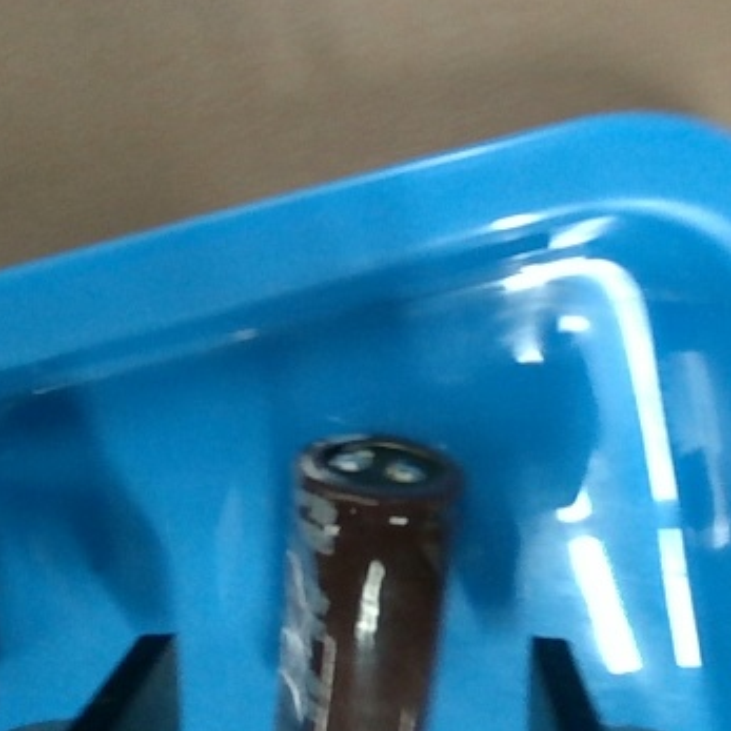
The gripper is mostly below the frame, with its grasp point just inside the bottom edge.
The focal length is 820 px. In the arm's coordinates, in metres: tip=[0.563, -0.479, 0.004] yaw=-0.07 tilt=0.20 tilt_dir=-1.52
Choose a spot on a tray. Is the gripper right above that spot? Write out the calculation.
Tray: pixel (599, 308)
Going straight down, the gripper lands at: (351, 701)
Offset right in the image ≈ 0.048 m
Offset up in the image ≈ 0.078 m
Image right, in the arm's axes = (cos(yaw), sin(yaw)) = (cos(-0.07), sin(-0.07)) = (0.998, -0.070)
Image up, in the arm's axes = (-sin(yaw), cos(yaw)) = (0.070, 0.998)
Move = offset right * image right + offset up * image up = 0.048 * (0.998, -0.070) + 0.078 * (0.070, 0.998) = (0.053, 0.074) m
Target = tip + move = (0.563, -0.479) + (0.053, 0.074) = (0.616, -0.405) m
Distance to move = sqrt(0.053^2 + 0.074^2) = 0.091 m
Lined up (within 0.02 m)? 0.091 >= 0.02, so no
